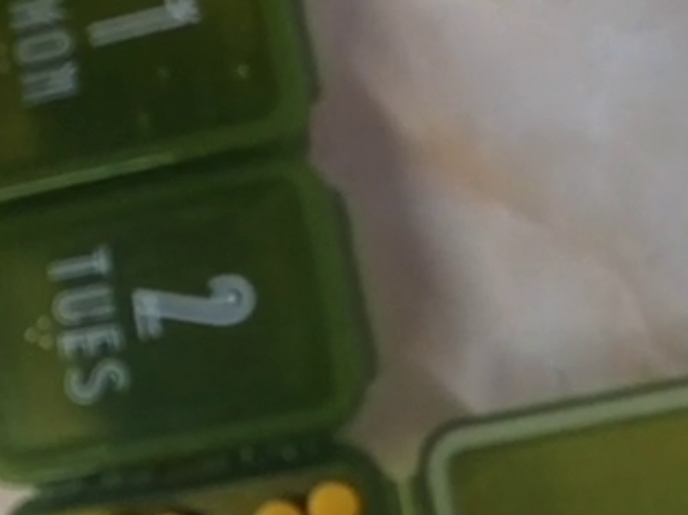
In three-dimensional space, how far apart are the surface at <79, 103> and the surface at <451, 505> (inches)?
2.2 in
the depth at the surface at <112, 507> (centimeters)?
10.8 cm
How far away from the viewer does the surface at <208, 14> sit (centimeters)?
11.2 cm
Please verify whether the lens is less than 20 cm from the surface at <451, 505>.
yes
